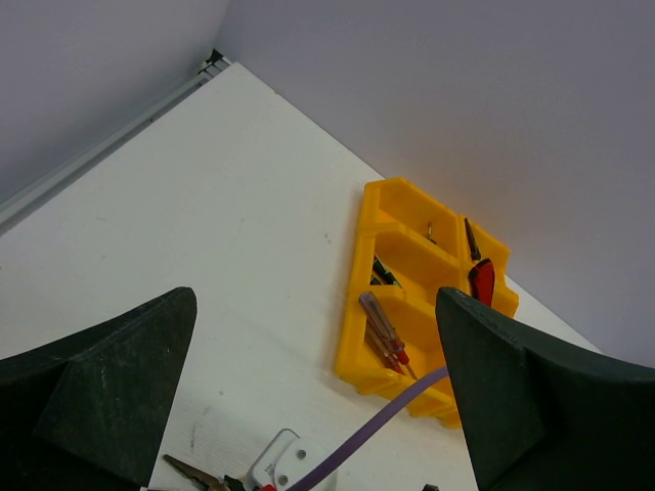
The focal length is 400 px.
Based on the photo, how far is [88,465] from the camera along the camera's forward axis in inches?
3.35

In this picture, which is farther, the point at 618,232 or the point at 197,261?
the point at 618,232

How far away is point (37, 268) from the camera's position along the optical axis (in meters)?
0.383

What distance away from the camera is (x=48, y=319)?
36.7cm

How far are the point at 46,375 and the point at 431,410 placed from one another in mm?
504

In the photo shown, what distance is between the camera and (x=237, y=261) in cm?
51.3

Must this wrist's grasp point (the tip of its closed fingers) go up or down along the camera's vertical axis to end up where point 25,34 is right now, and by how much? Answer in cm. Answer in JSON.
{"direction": "up", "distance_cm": 19.4}

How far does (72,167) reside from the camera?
0.466 metres

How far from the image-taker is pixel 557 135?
0.655 m

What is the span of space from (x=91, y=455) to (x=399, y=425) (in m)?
0.494

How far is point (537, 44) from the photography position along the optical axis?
0.578m

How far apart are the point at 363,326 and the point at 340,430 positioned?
0.126 meters

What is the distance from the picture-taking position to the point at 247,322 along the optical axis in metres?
0.477

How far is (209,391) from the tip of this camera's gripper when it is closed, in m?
0.319

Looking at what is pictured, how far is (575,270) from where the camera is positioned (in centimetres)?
81.6

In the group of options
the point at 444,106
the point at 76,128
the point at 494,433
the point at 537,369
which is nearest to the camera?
the point at 537,369

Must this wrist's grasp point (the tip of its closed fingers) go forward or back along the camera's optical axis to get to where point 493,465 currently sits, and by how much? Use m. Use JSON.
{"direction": "back", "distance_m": 0.051}

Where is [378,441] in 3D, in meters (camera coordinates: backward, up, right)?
(-0.492, -0.236, 0.059)

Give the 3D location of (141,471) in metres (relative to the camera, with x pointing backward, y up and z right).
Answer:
(-0.108, -0.060, -0.051)

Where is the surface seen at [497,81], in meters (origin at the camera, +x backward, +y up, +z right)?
(-0.626, 0.268, 0.265)

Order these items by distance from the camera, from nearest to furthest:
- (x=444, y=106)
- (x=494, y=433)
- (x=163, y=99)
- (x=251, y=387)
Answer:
(x=494, y=433) → (x=251, y=387) → (x=163, y=99) → (x=444, y=106)

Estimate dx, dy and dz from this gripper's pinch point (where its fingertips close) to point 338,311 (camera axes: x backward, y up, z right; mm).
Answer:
(-412, -69, 17)

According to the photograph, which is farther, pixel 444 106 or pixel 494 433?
pixel 444 106

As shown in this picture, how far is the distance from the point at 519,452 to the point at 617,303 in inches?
37.38

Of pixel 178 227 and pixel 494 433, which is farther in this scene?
pixel 178 227

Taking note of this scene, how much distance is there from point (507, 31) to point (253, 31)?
16.06 inches

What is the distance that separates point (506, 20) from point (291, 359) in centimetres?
56.0
